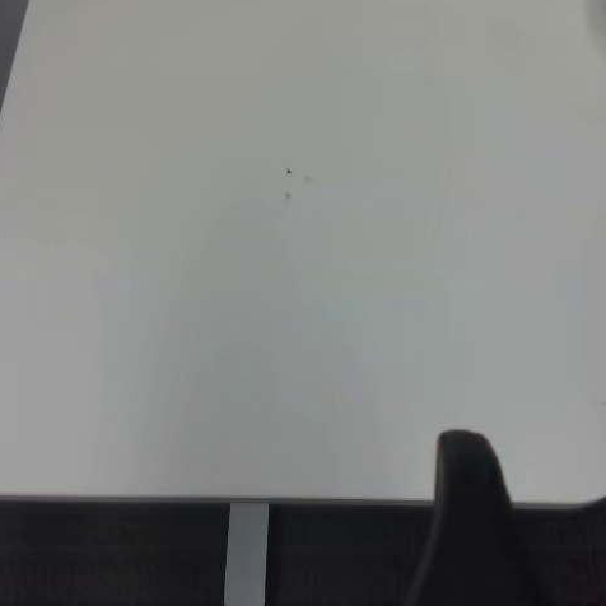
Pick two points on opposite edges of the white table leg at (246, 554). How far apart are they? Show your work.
Actual size: about 6.1 cm
Edges: (227, 554), (267, 556)
Apparent size = sqrt((267 - 227)^2 + (556 - 554)^2) = 40 px
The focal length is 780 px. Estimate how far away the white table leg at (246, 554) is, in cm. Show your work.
Depth = focal length * actual size / apparent size = 780 * 6.1 / 40 = 119.0 cm
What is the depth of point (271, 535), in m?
1.231
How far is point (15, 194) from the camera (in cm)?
56.5
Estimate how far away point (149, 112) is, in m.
0.596
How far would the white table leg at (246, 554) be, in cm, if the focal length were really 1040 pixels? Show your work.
Depth = focal length * actual size / apparent size = 1040 * 6.1 / 40 = 158.6 cm
